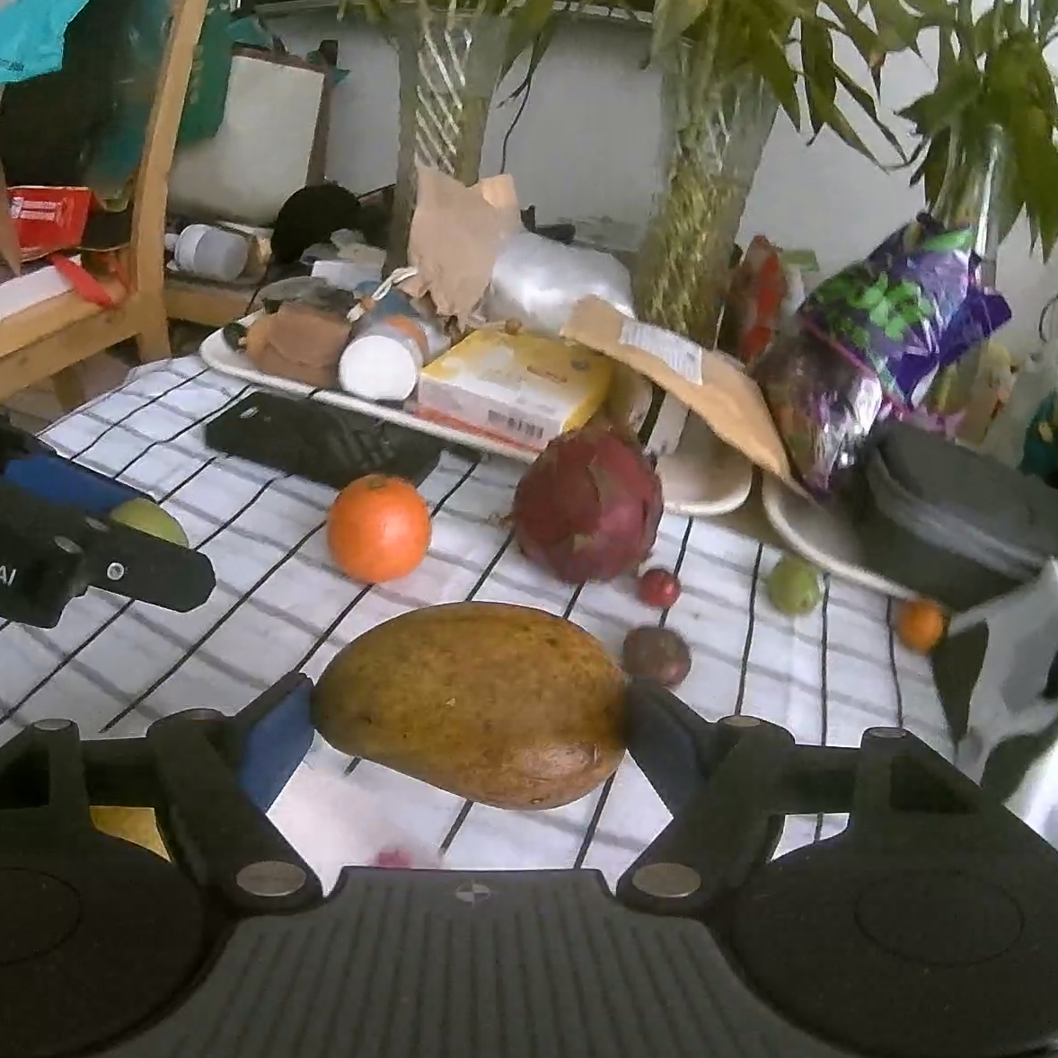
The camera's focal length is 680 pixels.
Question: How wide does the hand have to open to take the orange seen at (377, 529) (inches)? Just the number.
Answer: 1.9

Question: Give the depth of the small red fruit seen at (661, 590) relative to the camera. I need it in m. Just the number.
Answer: 0.330

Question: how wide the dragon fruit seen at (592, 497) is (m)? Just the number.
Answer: 0.071

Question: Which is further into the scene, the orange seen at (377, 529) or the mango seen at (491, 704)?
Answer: orange

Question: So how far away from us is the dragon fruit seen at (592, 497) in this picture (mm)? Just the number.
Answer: 306

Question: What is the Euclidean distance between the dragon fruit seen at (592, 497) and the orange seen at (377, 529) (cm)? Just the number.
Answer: 9.9

